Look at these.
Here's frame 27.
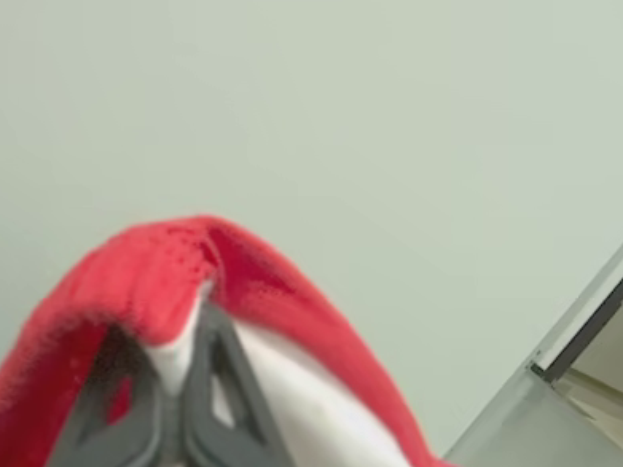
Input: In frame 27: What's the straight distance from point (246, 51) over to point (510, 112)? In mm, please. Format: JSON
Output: {"estimate_mm": 365}
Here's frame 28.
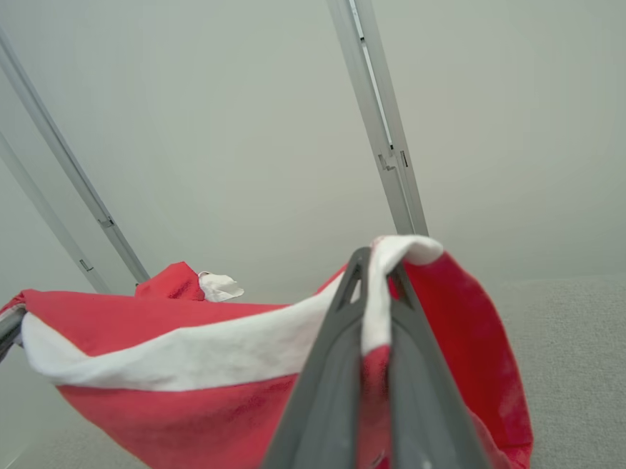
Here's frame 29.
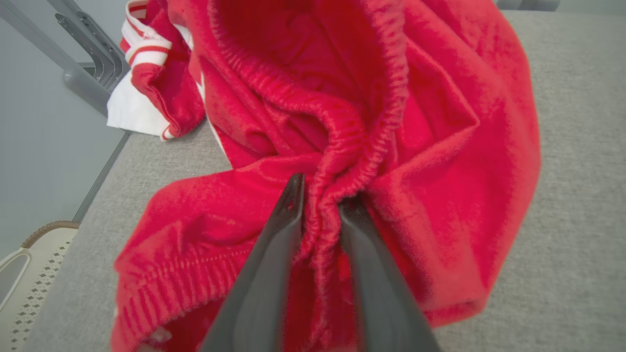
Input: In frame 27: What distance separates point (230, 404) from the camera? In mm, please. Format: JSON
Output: {"estimate_mm": 87}
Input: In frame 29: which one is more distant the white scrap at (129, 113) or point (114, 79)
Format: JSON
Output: {"estimate": "point (114, 79)"}
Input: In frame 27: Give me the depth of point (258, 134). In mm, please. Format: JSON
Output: {"estimate_mm": 814}
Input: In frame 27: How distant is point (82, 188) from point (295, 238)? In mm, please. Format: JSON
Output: {"estimate_mm": 263}
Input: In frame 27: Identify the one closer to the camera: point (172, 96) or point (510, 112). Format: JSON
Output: {"estimate": "point (172, 96)"}
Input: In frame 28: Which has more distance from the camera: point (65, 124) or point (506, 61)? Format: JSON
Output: {"estimate": "point (65, 124)"}
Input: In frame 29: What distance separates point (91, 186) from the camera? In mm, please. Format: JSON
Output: {"estimate_mm": 487}
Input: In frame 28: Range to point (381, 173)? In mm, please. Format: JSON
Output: {"estimate_mm": 750}
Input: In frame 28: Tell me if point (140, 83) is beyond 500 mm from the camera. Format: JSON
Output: {"estimate": true}
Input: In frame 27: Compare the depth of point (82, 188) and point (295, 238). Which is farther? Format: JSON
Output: {"estimate": "point (295, 238)"}
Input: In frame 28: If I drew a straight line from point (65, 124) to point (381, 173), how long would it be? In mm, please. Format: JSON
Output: {"estimate_mm": 997}
